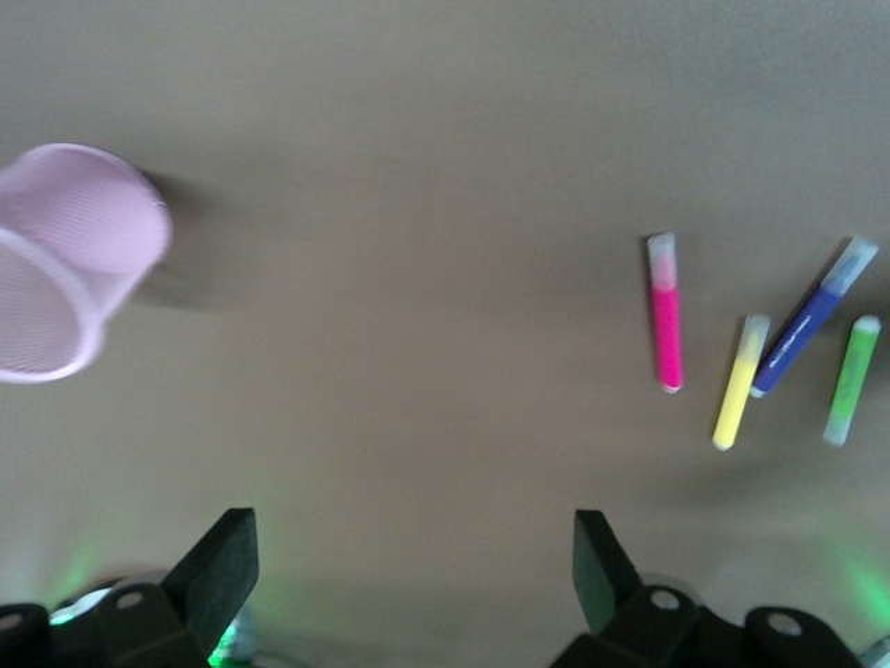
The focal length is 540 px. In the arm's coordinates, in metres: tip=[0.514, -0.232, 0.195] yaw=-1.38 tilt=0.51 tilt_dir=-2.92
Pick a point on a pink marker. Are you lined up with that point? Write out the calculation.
Pink marker: at (662, 244)
Spot straight below the gripper: (423, 251)
Gap right in the image ≈ 0.149 m
Gap up in the image ≈ 0.002 m
Image right, in the arm's axes = (cos(yaw), sin(yaw)) = (cos(-1.38), sin(-1.38)) = (0.190, -0.982)
Image up, in the arm's axes = (-sin(yaw), cos(yaw)) = (0.982, 0.190)
Move = gap right × image right + gap up × image up = 0.149 × (0.190, -0.982) + 0.002 × (0.982, 0.190) = (0.030, -0.146) m
Target = tip + move = (0.514, -0.232) + (0.030, -0.146) = (0.544, -0.378) m
Length of the move = √(0.030² + (-0.146)²) = 0.149 m
Lined up (within 0.02 m)? 0.149 ≥ 0.02, so no
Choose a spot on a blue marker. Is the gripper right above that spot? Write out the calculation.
Blue marker: at (860, 251)
Spot straight below the gripper: (423, 251)
Gap right in the image ≈ 0.278 m
Gap up in the image ≈ -0.007 m
Image right, in the arm's axes = (cos(yaw), sin(yaw)) = (cos(-1.38), sin(-1.38)) = (0.190, -0.982)
Image up, in the arm's axes = (-sin(yaw), cos(yaw)) = (0.982, 0.190)
Move = gap right × image right + gap up × image up = 0.278 × (0.190, -0.982) + (-0.007) × (0.982, 0.190) = (0.046, -0.274) m
Target = tip + move = (0.514, -0.232) + (0.046, -0.274) = (0.560, -0.506) m
Length of the move = √(0.046² + (-0.274)²) = 0.278 m
Lined up (within 0.02 m)? 0.278 ≥ 0.02, so no
